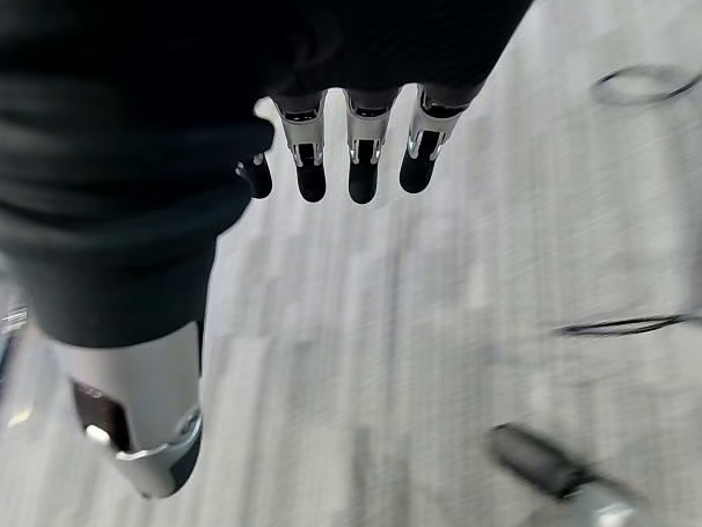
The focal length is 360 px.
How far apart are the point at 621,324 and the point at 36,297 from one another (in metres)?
0.709

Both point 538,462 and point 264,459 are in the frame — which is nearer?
point 538,462

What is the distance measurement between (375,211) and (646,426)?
23.40 inches

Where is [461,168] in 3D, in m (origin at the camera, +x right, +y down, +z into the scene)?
(0.226, -0.195, 0.778)

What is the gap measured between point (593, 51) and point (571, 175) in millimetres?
267

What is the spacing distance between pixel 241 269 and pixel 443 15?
939mm

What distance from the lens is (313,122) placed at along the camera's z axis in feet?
0.462

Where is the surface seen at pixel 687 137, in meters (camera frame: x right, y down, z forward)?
(0.550, -0.206, 0.632)

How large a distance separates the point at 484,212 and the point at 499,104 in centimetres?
23.8

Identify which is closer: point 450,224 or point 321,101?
point 321,101

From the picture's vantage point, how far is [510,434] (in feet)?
1.897

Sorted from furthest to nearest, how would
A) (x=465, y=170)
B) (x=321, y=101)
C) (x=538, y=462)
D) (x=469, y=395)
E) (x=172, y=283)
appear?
1. (x=465, y=170)
2. (x=469, y=395)
3. (x=538, y=462)
4. (x=321, y=101)
5. (x=172, y=283)

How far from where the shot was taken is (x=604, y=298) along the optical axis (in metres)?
0.607

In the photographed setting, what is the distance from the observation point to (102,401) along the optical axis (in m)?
0.068

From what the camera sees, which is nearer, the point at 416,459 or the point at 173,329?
the point at 173,329

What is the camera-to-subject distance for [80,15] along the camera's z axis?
1.57 inches

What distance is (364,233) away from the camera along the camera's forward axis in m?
0.831

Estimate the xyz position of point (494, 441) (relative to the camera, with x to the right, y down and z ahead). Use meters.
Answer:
(0.231, 0.289, 0.592)

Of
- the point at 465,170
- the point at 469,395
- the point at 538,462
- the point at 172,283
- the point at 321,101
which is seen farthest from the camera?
the point at 465,170

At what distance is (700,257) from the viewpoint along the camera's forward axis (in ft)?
1.889

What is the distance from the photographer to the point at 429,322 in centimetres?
71.4

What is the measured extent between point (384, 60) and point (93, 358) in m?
0.077

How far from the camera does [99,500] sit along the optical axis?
0.874 m
